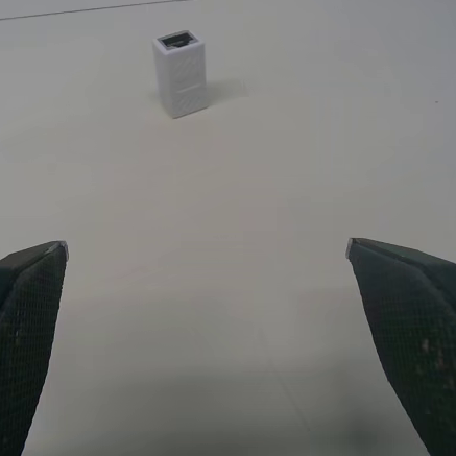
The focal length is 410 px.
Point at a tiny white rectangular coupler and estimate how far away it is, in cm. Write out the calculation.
Pixel: (180, 72)
Opposite edges: (176, 32), (187, 115)
Size in pixels = sqrt((187 - 176)**2 + (115 - 32)**2) = 84 px
True size ~ 3.9 cm
Depth = focal length * true size / size in pixels = 410 * 3.9 / 84 = 19.0 cm
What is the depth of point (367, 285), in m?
0.093
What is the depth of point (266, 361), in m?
0.117
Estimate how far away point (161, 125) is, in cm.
20.4
